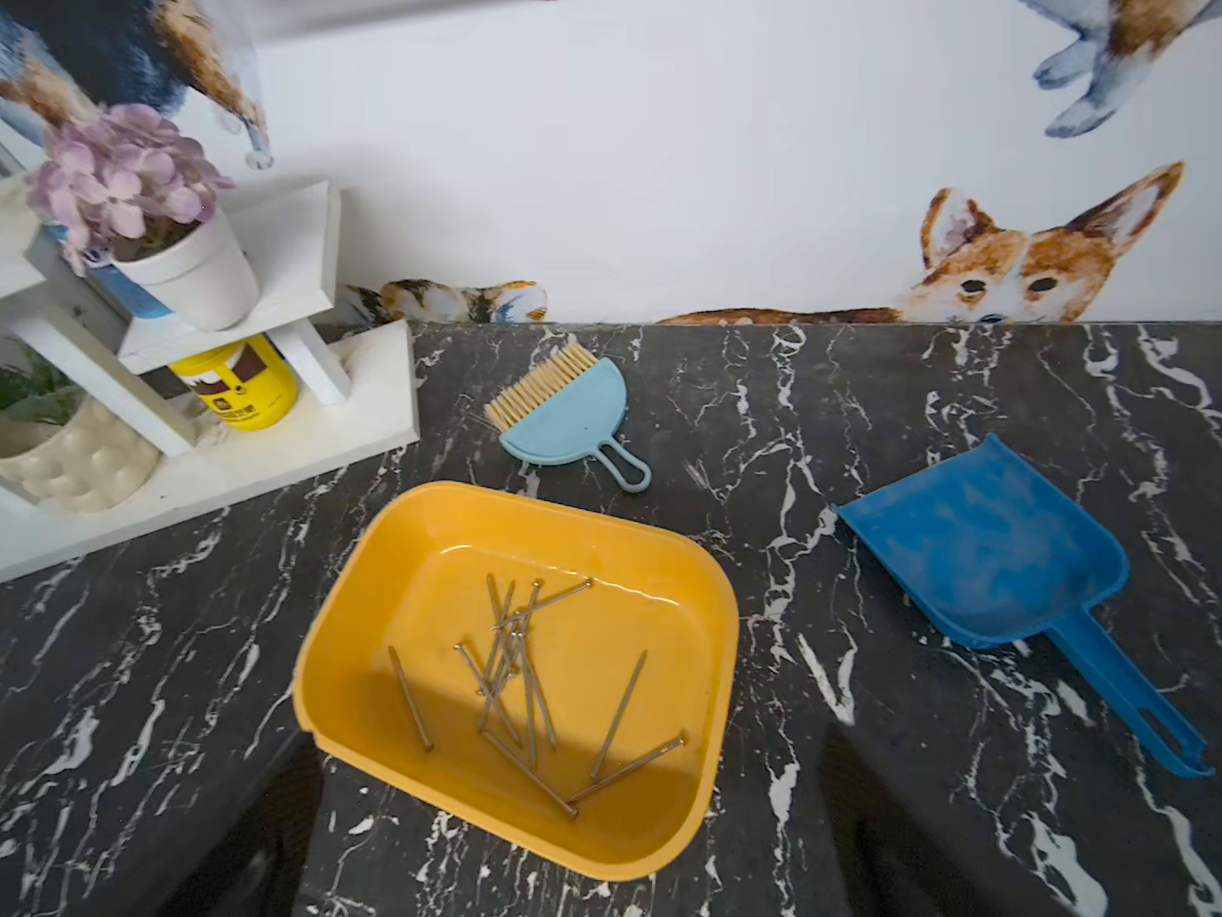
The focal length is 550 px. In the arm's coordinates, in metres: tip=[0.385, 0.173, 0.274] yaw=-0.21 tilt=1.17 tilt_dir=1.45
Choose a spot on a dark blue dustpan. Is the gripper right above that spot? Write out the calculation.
Dark blue dustpan: at (1001, 558)
Going straight down, the gripper lands at: (660, 864)
Error right in the picture ≈ 0.222 m
Error up in the picture ≈ 0.149 m
Picture right, in the arm's axes = (cos(yaw), sin(yaw)) = (cos(-0.21), sin(-0.21)) = (0.978, -0.208)
Picture up, in the arm's axes = (-sin(yaw), cos(yaw)) = (0.208, 0.978)
Move = error right × picture right + error up × picture up = 0.222 × (0.978, -0.208) + 0.149 × (0.208, 0.978) = (0.248, 0.100) m
Target = tip + move = (0.385, 0.173) + (0.248, 0.100) = (0.633, 0.273) m
Length of the move = √(0.248² + 0.100²) = 0.267 m
Lined up (within 0.02 m)? 0.267 ≥ 0.02, so no
